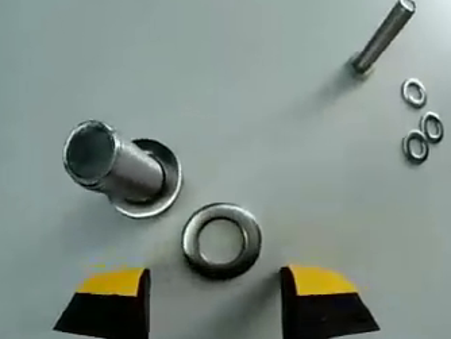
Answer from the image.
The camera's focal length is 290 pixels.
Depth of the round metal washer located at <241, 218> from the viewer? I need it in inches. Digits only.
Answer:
5.1
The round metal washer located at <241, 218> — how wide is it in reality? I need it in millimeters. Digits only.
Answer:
36
